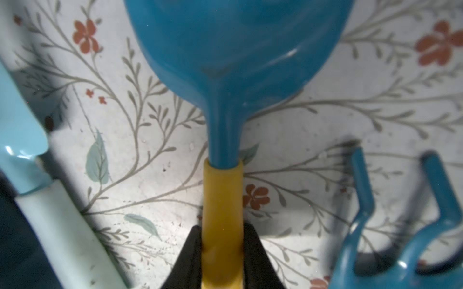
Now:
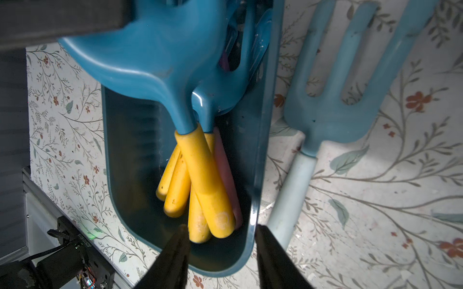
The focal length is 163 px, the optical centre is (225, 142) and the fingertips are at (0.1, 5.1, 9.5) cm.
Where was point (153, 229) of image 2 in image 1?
out of view
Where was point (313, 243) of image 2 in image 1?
[153, 271]
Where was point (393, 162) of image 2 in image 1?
[133, 134]
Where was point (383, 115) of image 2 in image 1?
[75, 80]
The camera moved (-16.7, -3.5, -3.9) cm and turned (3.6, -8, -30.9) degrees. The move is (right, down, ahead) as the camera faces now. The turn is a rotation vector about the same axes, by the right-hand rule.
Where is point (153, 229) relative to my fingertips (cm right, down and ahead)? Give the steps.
Same point in image 1: out of view, so can't triangulate
Depth ≈ 17.4 cm
Right of the camera ≈ -7.7 cm
Down from the camera ≈ 8.7 cm
From the fingertips = (right, down, depth) - fingertips = (-7.7, 8.7, 17.4) - (0.1, 5.1, 9.5) = (-7.8, 3.6, 7.9) cm
Between the fingers? no
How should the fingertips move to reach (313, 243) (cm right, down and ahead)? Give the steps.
Same point in image 1: (153, 271)
Lens distortion: small
With the camera's turn undone = (153, 271) rotated by (-3.6, 8, 30.9) degrees = (120, 229)
Disparity in x = 120 - 313 = -193 px
Pixels from centre = 120 - 225 = -105 px
Depth = (focal length · move right - pixels from centre · move ahead) / disparity = (163 · (-16.7) - (-105) · (-3.9)) / (-193) = (-2722.1 - 409.5) / (-193) = -3131.6 / (-193) = 16.2 cm
Right of the camera ≈ 8.8 cm
Down from the camera ≈ 9.4 cm
From the fingertips = (right, down, depth) - fingertips = (8.8, 9.4, 16.2) - (0.1, 5.1, 9.5) = (8.7, 4.3, 6.7) cm
Between the fingers? no
